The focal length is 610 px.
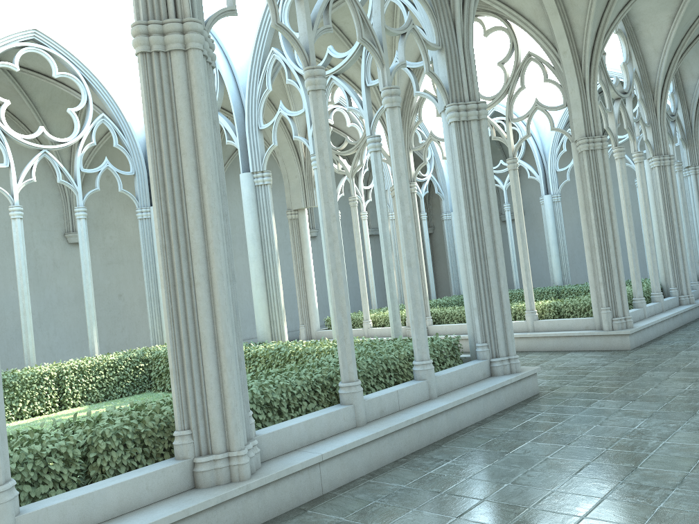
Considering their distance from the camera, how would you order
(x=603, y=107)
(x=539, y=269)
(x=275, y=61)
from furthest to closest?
(x=539, y=269), (x=603, y=107), (x=275, y=61)

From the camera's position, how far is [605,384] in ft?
28.0

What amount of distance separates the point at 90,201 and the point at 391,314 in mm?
11605

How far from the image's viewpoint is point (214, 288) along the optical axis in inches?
192

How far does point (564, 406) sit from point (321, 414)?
336cm

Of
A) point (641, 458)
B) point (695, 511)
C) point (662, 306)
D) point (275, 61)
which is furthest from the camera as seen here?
point (662, 306)

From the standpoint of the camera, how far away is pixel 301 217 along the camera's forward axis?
17.4 m

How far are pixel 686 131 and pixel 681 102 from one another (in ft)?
2.71

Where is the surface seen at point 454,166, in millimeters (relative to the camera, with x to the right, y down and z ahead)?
(1457, -1332, 8556)

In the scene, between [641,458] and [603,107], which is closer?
[641,458]

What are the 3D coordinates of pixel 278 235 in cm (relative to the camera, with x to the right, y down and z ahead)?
(-260, -97, 2261)

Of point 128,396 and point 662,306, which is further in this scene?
point 662,306

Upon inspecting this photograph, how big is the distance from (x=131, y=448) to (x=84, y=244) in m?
9.07

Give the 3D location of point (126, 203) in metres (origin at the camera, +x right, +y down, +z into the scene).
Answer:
(-6.65, -1.73, 18.30)

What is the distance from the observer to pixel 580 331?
12078 mm

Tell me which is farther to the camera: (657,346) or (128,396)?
(128,396)

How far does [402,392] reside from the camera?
22.2 feet

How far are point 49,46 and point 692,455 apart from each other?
1347cm

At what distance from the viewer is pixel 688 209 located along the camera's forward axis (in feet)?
59.4

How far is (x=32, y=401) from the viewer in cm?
1098

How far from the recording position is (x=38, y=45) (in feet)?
41.6

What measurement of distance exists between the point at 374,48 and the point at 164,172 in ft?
11.4

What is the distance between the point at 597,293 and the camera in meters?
11.9
